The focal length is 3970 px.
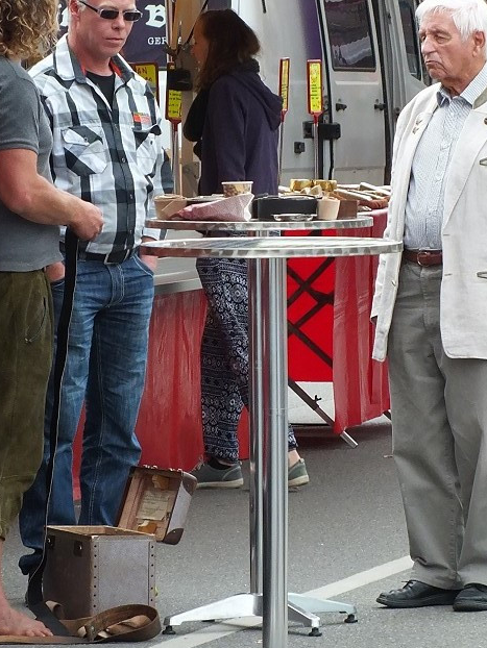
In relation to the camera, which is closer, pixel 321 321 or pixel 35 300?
pixel 35 300

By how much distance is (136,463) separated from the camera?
44.1 feet

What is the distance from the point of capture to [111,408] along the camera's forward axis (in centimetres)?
1325

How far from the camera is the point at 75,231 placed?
11.9 meters

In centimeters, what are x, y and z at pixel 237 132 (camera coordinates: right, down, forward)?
(-3, -83, 1713)

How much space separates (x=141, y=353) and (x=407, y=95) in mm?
22515

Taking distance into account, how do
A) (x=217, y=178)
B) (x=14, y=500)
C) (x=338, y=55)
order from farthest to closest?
1. (x=338, y=55)
2. (x=217, y=178)
3. (x=14, y=500)

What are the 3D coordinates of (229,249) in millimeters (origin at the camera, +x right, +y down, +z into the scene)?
(-34, -189, 10053)

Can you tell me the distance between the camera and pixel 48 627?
1207 cm

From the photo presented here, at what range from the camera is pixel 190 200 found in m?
12.3

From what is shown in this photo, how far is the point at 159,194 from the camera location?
13283mm

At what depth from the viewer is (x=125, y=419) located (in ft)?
43.5

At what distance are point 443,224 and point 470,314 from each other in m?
0.34

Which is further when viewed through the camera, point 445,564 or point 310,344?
point 310,344

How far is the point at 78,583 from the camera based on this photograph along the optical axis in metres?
12.2

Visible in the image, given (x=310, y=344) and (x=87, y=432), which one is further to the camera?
(x=310, y=344)

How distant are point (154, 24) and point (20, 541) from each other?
17.2 meters

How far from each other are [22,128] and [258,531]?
139 cm

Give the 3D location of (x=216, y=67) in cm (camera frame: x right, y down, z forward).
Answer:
(-12, -113, 1744)

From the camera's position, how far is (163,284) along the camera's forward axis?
55.4ft

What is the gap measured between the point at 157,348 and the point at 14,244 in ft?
17.3

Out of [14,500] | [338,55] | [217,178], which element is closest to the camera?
[14,500]

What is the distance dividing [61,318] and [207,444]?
15.7 ft
